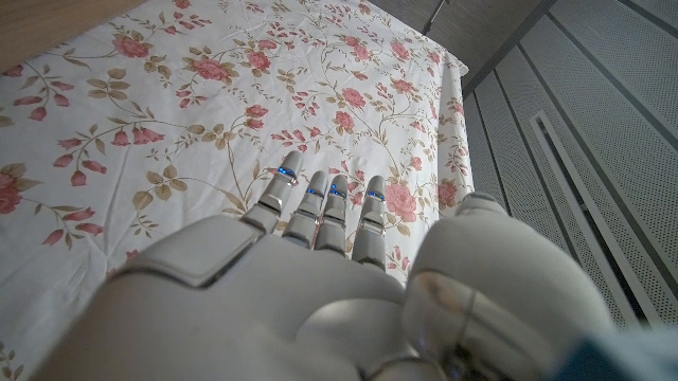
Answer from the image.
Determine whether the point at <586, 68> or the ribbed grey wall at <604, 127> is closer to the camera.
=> The ribbed grey wall at <604, 127>
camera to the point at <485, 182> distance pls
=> About 152 cm
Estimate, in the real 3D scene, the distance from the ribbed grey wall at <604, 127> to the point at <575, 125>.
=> About 12 cm
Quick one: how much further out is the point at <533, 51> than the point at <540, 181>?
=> About 35 cm
